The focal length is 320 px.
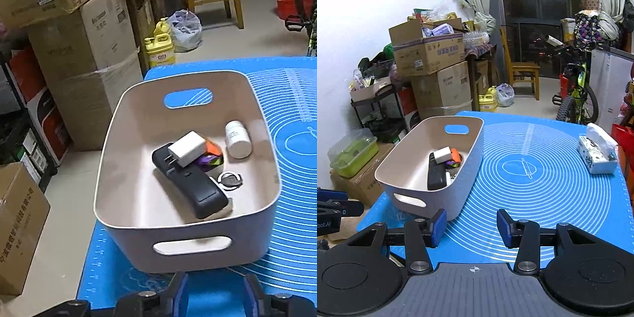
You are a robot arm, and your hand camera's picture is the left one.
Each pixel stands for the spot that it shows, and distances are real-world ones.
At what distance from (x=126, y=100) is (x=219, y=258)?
0.970ft

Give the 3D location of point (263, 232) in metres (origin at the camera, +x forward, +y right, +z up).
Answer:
(0.321, 0.109, -0.078)

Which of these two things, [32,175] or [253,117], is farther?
[32,175]

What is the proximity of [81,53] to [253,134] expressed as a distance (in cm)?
83.1

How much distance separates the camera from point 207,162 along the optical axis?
1.543ft

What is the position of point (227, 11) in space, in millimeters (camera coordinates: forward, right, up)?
(2389, 505, 1209)

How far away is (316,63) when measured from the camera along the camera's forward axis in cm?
71.6

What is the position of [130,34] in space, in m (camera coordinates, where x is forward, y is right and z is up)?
(1.393, -0.143, 0.562)

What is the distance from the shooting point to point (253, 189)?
0.457 metres

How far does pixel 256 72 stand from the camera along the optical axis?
0.728 meters

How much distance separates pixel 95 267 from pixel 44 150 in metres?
0.999

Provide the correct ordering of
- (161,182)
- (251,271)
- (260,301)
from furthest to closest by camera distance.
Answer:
(161,182) > (251,271) > (260,301)

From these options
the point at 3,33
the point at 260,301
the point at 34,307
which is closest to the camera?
the point at 260,301

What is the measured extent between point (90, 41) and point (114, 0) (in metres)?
0.266

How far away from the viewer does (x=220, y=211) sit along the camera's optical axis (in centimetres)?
42.7

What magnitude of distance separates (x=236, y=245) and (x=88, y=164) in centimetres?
110.3

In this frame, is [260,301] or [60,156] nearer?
[260,301]

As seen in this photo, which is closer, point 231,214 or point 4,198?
point 231,214

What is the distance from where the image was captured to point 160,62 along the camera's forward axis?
1737mm

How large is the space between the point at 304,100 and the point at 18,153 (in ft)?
3.289

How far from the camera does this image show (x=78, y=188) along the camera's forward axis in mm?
1267

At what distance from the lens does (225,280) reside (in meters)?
0.371

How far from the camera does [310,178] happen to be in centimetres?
45.7
